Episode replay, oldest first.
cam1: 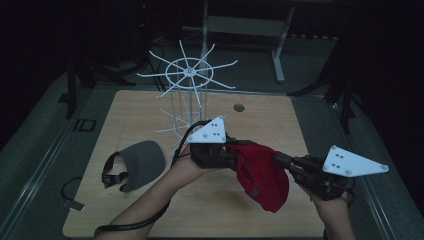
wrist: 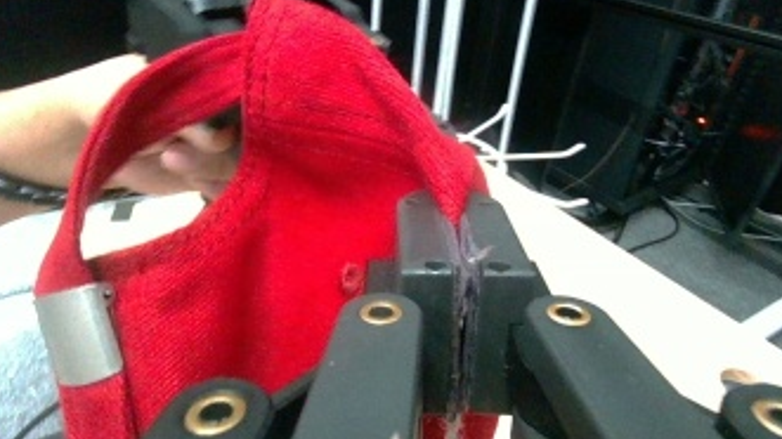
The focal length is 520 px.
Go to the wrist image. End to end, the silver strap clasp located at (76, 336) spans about 2.0 cm.
